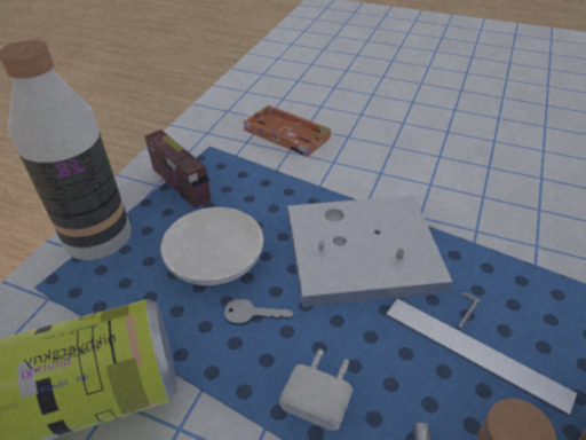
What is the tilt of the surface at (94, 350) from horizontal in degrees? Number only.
18
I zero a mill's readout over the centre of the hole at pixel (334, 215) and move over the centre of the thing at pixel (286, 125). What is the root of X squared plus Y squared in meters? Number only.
0.16
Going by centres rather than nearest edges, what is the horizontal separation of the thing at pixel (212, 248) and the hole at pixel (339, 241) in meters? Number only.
0.11
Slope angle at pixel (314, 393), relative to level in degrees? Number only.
0
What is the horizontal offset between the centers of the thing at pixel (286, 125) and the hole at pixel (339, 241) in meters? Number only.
0.19
